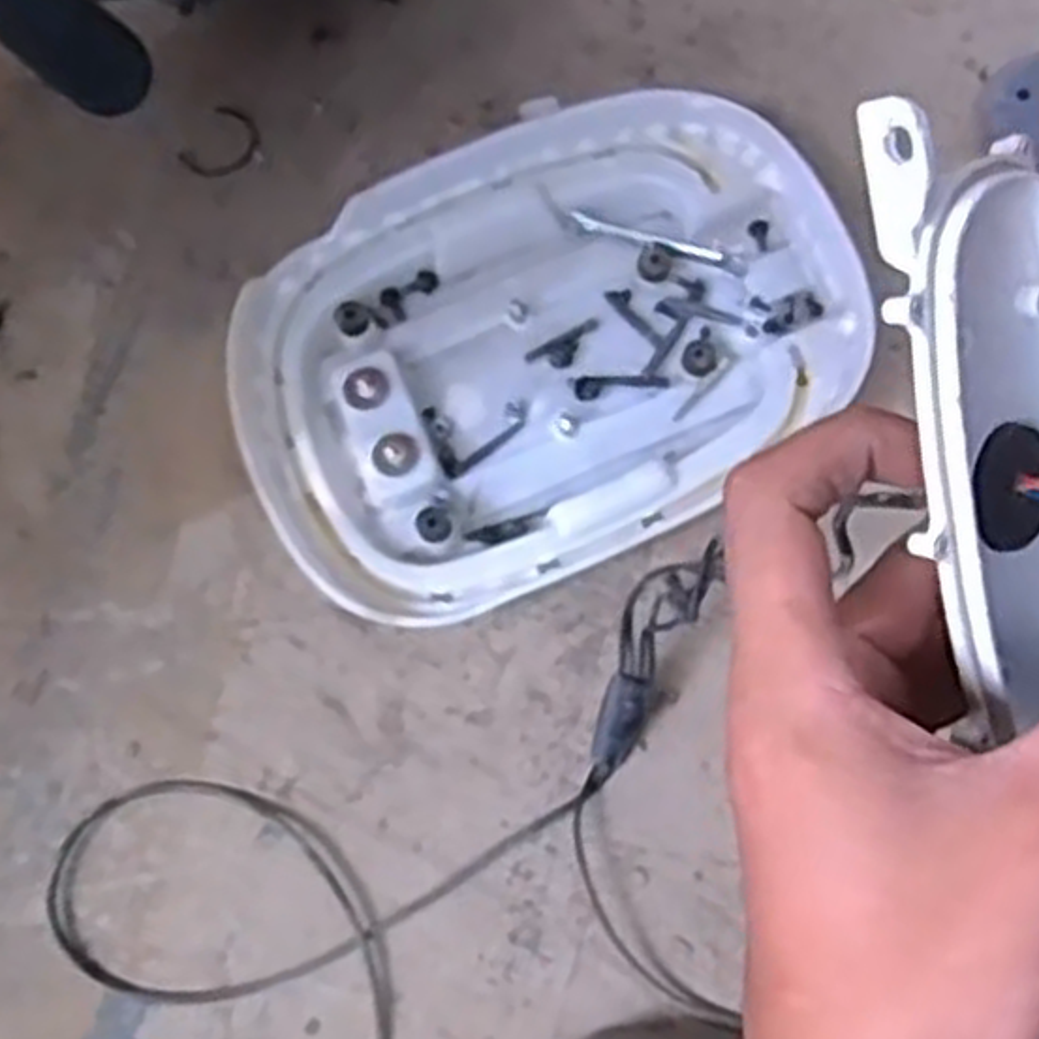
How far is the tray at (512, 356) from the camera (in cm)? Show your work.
Edge pixels: (248, 478), (843, 218)
Physical size ≈ 37.8 cm
Size in the image = sqrt((843 - 248)^2 + (478 - 218)^2) = 649 px
Focal length ≈ 1330 px
Distance from the camera = focal length * physical size / size in the image = 1330 * 37.8 / 649 = 77.5 cm
